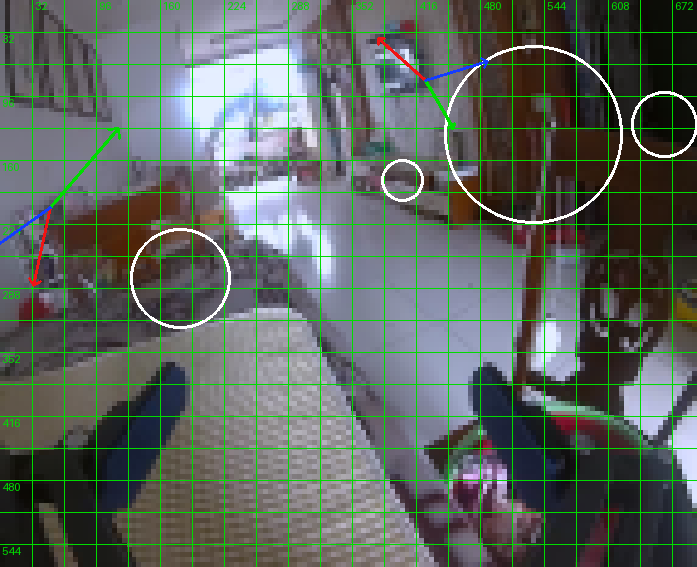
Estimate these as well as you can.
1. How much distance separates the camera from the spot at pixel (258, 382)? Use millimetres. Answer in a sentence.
The depth of the spot at pixel (258, 382) is 358 millimeters.
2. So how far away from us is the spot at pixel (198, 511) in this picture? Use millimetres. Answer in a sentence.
The z-distance from the camera to the spot at pixel (198, 511) is 222 millimeters.
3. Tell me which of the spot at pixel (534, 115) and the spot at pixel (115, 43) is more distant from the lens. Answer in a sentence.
Out of the spot at pixel (534, 115) and the spot at pixel (115, 43), the one further from the camera is the spot at pixel (115, 43).
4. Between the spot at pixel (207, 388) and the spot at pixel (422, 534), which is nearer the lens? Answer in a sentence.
Looking at the spot at pixel (422, 534) and the spot at pixel (207, 388), the camera sits closer to the spot at pixel (422, 534).
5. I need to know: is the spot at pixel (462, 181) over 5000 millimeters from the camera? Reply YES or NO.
NO
